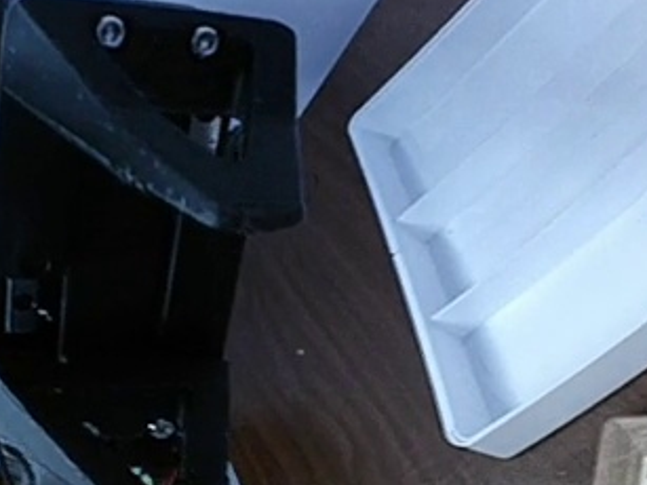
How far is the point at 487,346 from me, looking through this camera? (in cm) 39.7 centimeters
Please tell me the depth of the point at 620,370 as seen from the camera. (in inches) 12.4 inches
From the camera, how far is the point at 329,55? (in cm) 70.8 centimeters
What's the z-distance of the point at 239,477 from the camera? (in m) 0.514 meters
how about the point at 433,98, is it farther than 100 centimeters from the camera no
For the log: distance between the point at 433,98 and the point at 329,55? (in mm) 224 millimeters
